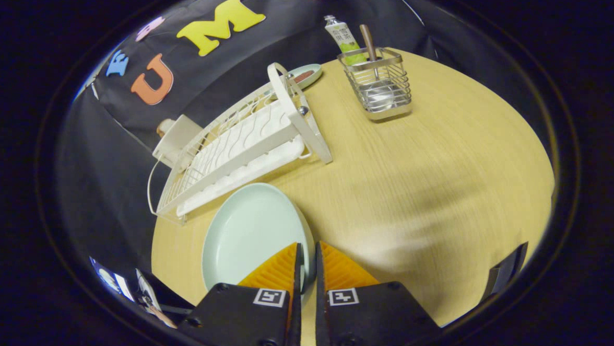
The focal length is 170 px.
### From where the camera stands, is the white box at 176,137 or the wooden table at 429,163 closer?
The wooden table.

### From where the camera stands, is the white dish rack at 241,142 or the pale green plate at 249,233 closer?
The pale green plate.

### From where the camera stands, is pixel 404,101 or pixel 350,106 closer?
Pixel 404,101.

### From where the camera stands, is pixel 362,97 or pixel 406,248 closer?
Pixel 406,248.

### From where the camera stands, is pixel 271,270 or pixel 403,196 closer?
Pixel 271,270.

### How far is pixel 388,263 from where the picture was taken?
About 11 cm.

### Please give distance of the wooden table at 429,163 from pixel 406,248.
About 11 cm.

